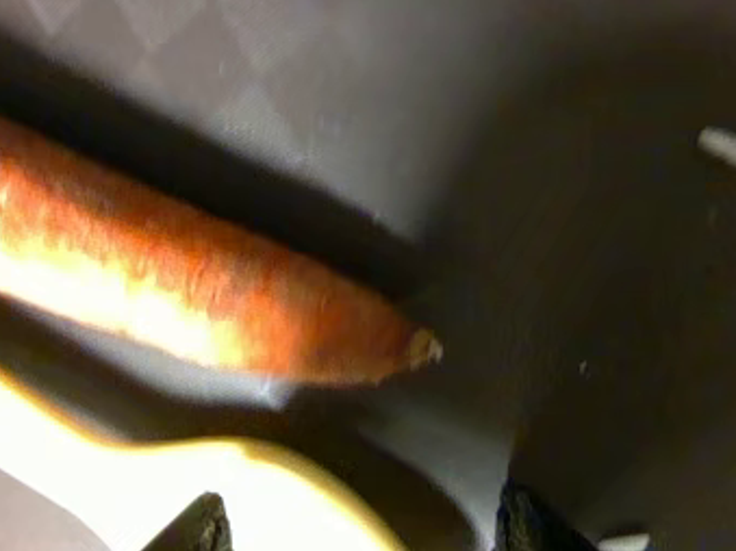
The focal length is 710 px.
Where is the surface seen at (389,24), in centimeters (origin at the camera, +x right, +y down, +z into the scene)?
(0.3, -3.1, 8.8)

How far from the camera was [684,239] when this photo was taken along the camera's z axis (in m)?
0.082

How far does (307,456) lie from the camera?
0.337 ft

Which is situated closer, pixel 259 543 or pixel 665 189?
pixel 665 189

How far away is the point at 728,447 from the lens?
85 millimetres

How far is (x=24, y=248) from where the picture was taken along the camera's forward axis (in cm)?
9.4

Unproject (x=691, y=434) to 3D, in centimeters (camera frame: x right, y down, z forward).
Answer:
(3.9, 2.0, 8.6)

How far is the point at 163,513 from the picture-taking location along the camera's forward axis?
10.9 cm

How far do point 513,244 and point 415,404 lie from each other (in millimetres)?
25

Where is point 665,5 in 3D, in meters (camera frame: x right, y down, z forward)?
(0.033, -0.030, 0.079)

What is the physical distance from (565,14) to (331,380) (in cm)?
5.3

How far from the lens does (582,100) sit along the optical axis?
83 mm

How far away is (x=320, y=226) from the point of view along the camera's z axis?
0.095 m

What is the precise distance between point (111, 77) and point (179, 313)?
36 millimetres

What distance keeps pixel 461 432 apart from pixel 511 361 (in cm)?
1.2

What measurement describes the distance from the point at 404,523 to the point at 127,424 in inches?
1.84

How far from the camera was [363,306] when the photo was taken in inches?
3.55

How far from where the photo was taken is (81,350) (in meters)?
0.111

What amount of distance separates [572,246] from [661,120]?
0.017 metres
